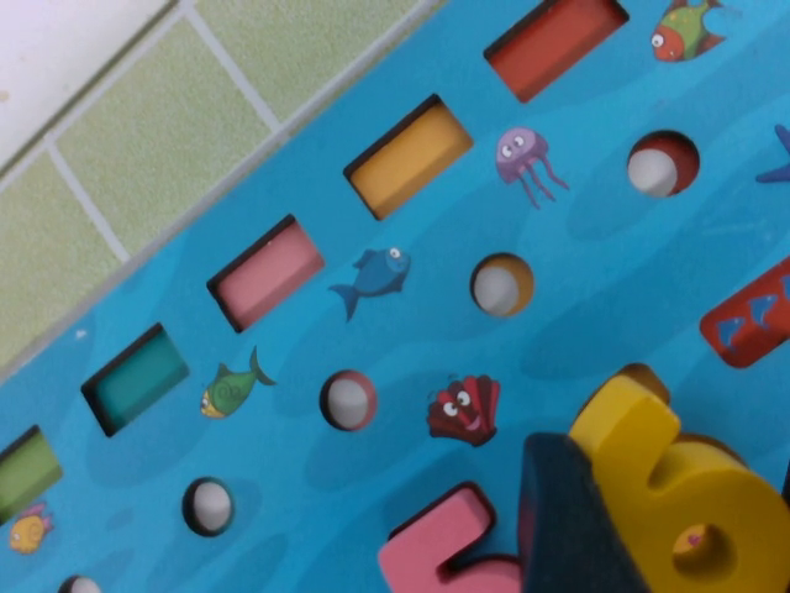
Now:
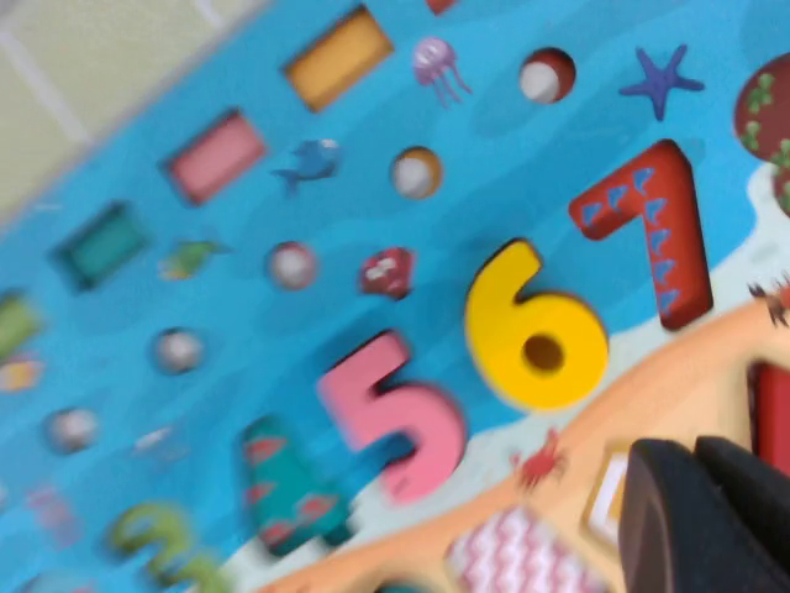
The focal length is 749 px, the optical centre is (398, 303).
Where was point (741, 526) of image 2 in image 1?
on the gripper
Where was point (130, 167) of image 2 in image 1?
[171, 287]
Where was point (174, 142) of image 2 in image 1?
[220, 258]
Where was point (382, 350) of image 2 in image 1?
[459, 512]
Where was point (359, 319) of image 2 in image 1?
[431, 469]
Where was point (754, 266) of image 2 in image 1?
out of view
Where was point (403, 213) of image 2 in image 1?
[485, 333]
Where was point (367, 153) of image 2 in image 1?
[440, 263]
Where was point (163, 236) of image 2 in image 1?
[202, 366]
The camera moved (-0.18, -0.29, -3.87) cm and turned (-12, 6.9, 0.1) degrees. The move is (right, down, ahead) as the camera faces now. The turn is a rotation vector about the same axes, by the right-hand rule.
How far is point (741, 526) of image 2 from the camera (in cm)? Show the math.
In image 1: it moves with the camera, so can't triangulate
Estimated depth ≈ 8.7 cm
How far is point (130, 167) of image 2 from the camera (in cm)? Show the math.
In image 1: (171, 287)
Lens distortion: small
Without the rotation = (171, 287) rotated by (12, -6.9, -0.1) degrees = (60, 123)
Parallax in x = 60 - 130 = -70 px
Pixels from centre = 60 - 398 = -338 px
Depth = (focal length * move right - pixels from centre * move ahead) / parallax = (749 * (-0.18) - (-338) * (-3.87)) / (-70) = (-134.82 - 1308.06) / (-70) = -1442.88 / (-70) = 20.6 cm
